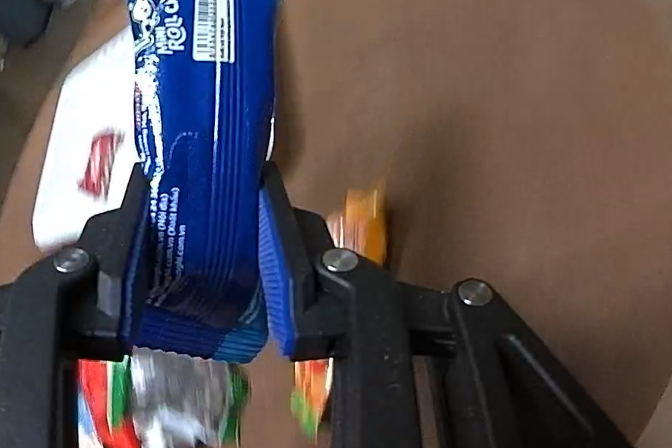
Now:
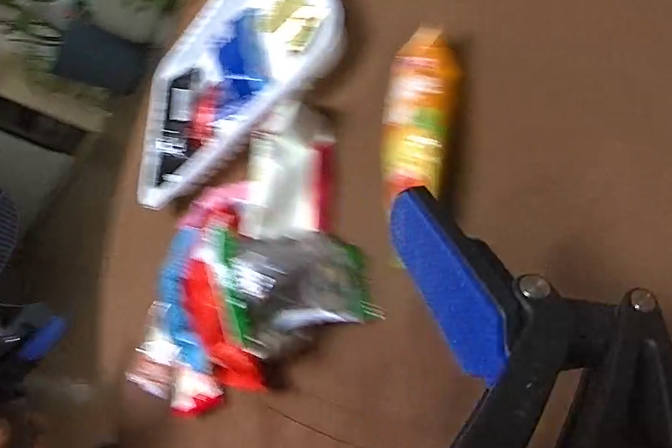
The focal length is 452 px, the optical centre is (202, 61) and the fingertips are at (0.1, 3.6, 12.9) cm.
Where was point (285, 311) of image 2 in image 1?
[167, 413]
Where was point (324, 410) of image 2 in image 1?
out of view
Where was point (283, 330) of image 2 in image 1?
[166, 426]
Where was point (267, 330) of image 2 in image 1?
[150, 424]
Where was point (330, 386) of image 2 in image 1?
out of view
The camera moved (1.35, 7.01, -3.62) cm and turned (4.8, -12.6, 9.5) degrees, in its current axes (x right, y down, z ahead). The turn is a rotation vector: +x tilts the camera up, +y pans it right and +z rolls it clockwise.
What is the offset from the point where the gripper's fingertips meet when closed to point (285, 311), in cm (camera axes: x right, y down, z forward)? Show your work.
Same point in image 1: (167, 413)
Lens distortion: too large to triangulate
Depth ≈ 19.4 cm
Right of the camera ≈ 4.1 cm
Down from the camera ≈ 12.2 cm
From the fingertips = (right, down, depth) - fingertips = (4.1, 12.2, 19.4) - (0.1, 3.6, 12.9) = (4.0, 8.6, 6.5) cm
Between the fingers? no
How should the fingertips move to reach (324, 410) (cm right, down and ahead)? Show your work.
Same point in image 1: out of view, so can't triangulate
Depth ≈ 16.6 cm
Right of the camera ≈ 5.9 cm
Down from the camera ≈ 17.0 cm
From the fingertips = (right, down, depth) - fingertips = (5.9, 17.0, 16.6) - (0.1, 3.6, 12.9) = (5.8, 13.4, 3.7) cm
Between the fingers? no
